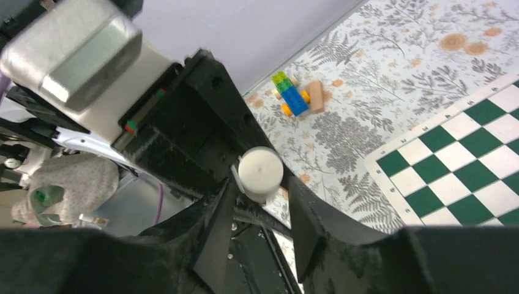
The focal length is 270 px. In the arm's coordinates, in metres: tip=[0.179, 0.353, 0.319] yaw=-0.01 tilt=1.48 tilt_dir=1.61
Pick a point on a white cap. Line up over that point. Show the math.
White cap: at (260, 171)
Spot straight below the gripper: (260, 182)
Offset right in the picture ≈ 0.008 m
Offset up in the picture ≈ -0.002 m
Picture right, in the arm's axes = (cos(yaw), sin(yaw)) = (cos(-0.01), sin(-0.01)) = (1.000, -0.010)
Picture up, in the arm's axes = (-sin(yaw), cos(yaw)) = (0.010, 1.000)
Move = offset right · picture right + offset up · picture up = 0.008 · (1.000, -0.010) + (-0.002) · (0.010, 1.000) = (0.008, -0.002) m
New position = tip + move = (0.179, 0.353) + (0.008, -0.002) = (0.187, 0.351) m
Distance to move = √(0.008² + (-0.002)²) = 0.008 m
Lined up before moving (within 0.02 m)? 0.008 < 0.02, so yes
